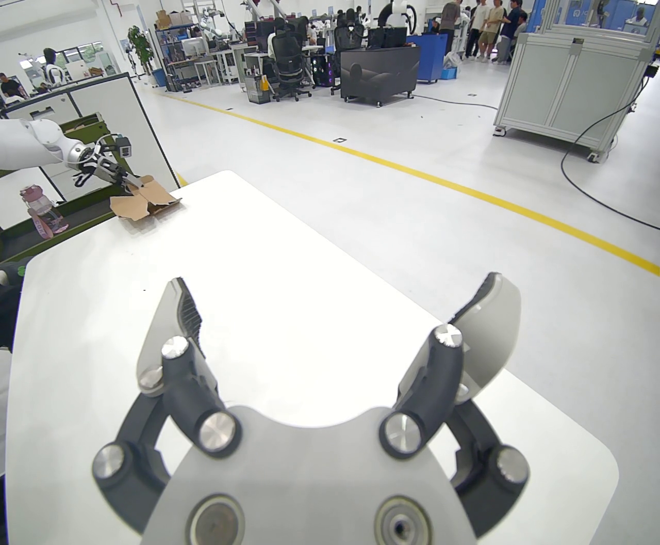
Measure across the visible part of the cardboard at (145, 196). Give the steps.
True span ≈ 13.1 cm
Edge pixels: (115, 213), (163, 187)
Span in pixels = √((163 - 115)² + (213 - 187)²) = 55 px
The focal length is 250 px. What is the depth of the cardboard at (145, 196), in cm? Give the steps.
Depth = focal length × true span / span in pixels = 250 × 13.1 / 55 = 59.5 cm
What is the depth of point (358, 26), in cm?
233.6
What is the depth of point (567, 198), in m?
1.633
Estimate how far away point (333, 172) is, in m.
1.986
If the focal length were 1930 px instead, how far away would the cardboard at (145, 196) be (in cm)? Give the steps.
Depth = focal length × true span / span in pixels = 1930 × 13.1 / 55 = 459.7 cm
